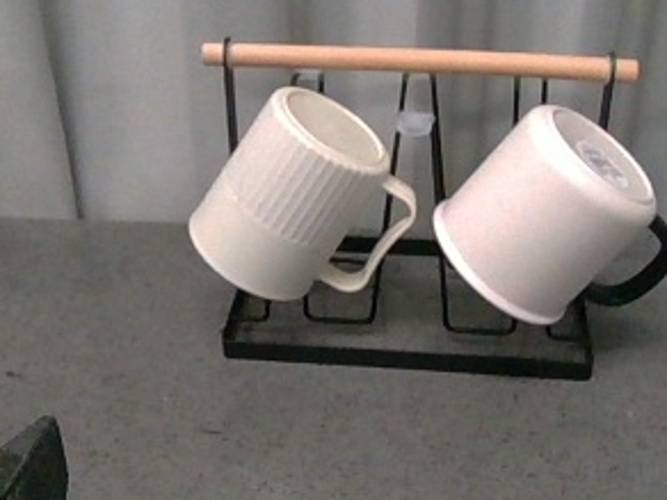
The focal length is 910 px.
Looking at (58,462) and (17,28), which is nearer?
(58,462)

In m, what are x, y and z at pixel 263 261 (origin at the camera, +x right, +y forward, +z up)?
(-0.038, 0.500, -0.006)

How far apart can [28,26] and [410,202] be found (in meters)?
0.311

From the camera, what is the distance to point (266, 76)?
0.562m

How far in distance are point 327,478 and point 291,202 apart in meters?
0.146

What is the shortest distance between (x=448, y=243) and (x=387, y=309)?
119 millimetres

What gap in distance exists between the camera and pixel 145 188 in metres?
0.707

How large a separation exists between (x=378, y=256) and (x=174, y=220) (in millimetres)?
241

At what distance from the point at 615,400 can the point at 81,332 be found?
13.13 inches

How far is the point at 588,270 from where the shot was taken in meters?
0.476

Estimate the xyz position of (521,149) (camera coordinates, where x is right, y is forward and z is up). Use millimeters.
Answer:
(98, 468, 52)

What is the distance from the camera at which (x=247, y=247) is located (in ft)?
1.630

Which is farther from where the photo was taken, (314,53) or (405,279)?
(405,279)

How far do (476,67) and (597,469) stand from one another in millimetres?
231

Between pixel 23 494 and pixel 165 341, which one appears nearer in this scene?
pixel 23 494

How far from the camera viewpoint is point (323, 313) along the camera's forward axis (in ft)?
1.952

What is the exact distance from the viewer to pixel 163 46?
0.634 meters

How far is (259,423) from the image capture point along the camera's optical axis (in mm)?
514

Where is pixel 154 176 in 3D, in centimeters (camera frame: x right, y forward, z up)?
(-13.7, 69.9, 5.6)

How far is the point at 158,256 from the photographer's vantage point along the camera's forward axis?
2.187 ft

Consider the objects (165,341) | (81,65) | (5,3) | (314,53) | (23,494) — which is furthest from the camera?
(81,65)

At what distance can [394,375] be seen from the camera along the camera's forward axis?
548 millimetres

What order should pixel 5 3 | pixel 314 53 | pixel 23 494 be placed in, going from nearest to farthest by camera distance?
pixel 23 494 < pixel 314 53 < pixel 5 3
